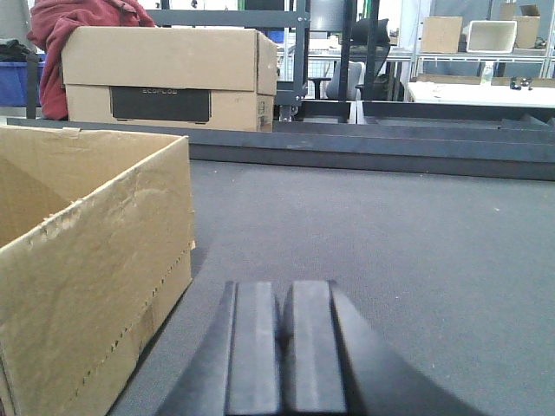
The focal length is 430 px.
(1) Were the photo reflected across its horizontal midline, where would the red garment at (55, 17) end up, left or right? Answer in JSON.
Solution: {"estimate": "left"}
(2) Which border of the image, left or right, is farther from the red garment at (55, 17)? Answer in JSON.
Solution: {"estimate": "right"}
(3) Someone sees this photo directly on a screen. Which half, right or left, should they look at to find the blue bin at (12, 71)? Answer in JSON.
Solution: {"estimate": "left"}
